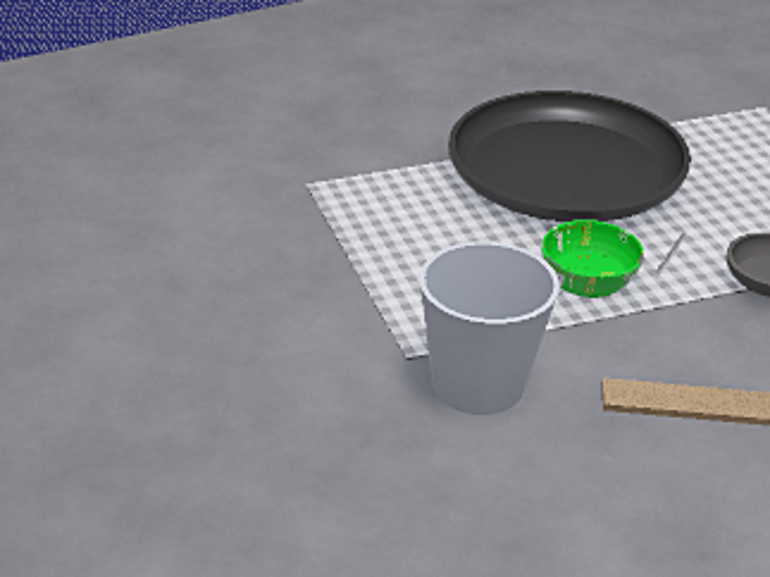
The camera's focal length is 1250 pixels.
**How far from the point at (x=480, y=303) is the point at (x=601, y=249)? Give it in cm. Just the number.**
14

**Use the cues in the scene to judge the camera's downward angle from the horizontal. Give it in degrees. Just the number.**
36

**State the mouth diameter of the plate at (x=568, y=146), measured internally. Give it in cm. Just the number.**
17

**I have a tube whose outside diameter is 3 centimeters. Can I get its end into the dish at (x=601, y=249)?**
Yes.

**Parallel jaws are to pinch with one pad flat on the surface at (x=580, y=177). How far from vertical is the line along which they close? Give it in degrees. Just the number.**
0

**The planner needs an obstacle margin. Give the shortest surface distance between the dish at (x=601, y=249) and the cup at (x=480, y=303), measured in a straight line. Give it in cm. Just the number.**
7

